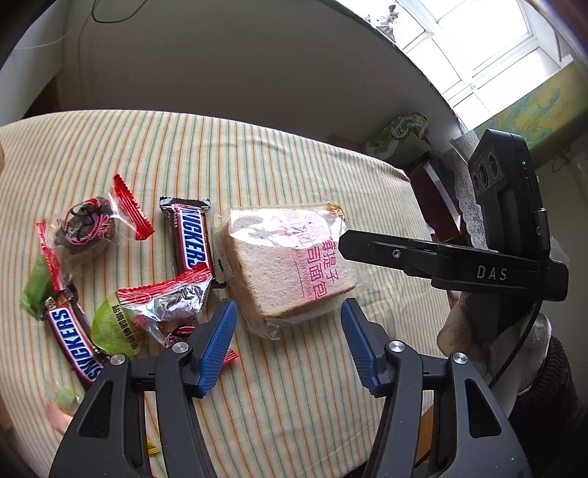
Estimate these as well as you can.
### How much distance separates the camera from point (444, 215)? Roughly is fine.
Estimated at 28 inches.

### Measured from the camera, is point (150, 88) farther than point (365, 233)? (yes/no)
Yes.

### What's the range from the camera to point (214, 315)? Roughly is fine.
Approximately 4 inches.

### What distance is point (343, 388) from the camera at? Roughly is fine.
It's 7 inches away.

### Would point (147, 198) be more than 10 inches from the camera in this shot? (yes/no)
No.

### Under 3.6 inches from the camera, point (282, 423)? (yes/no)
No.

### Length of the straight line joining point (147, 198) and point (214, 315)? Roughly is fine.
Somewhere around 4 inches.

